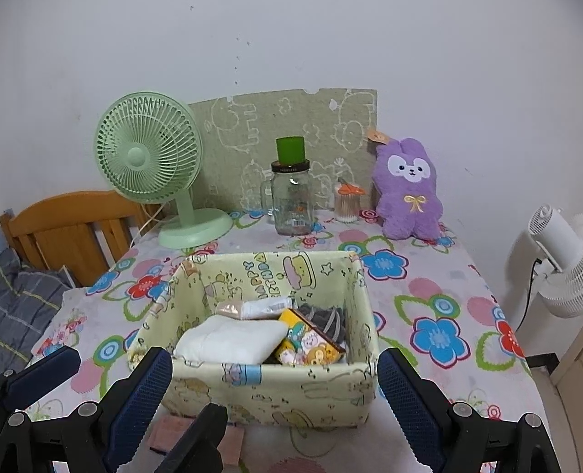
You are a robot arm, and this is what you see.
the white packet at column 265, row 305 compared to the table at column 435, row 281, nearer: the white packet
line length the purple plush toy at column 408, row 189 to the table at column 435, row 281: 19 cm
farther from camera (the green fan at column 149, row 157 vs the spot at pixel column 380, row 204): the spot at pixel column 380, row 204
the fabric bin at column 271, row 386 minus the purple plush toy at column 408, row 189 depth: -32 cm
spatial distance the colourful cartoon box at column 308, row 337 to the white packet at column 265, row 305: 7 cm
